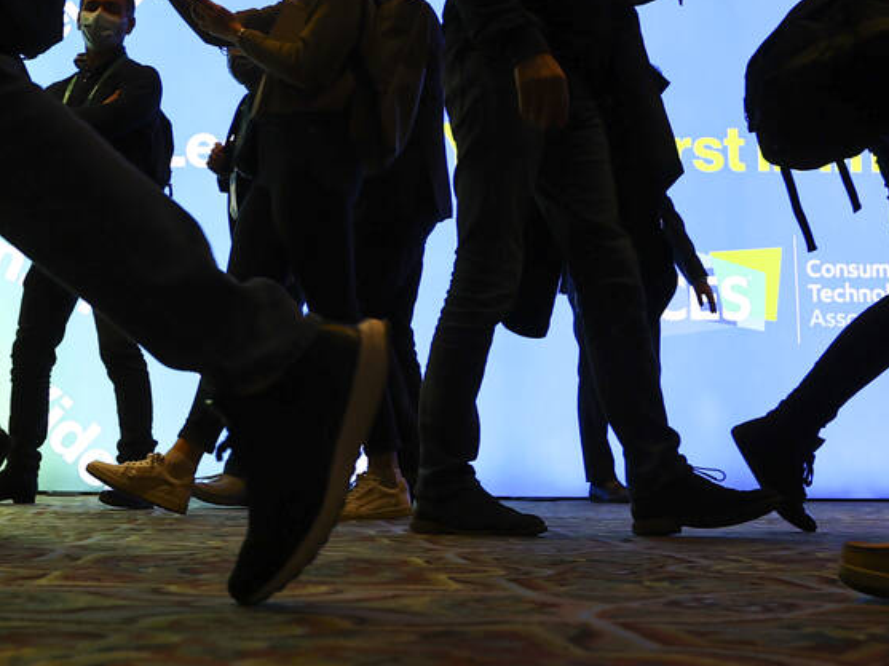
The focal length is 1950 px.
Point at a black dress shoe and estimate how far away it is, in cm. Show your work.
Pixel: (302, 452)
Opposite edges: (244, 602), (366, 320)
Size in the image = √((366 − 244)² + (602 − 320)²) = 307 px
Actual size ≈ 31.3 cm
Depth = focal length × actual size / size in the image = 1950 × 31.3 / 307 = 198.8 cm
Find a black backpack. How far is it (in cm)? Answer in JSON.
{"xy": [838, 74], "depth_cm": 299.5}
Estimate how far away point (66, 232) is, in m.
1.93
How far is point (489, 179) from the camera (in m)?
3.42
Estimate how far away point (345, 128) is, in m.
3.93
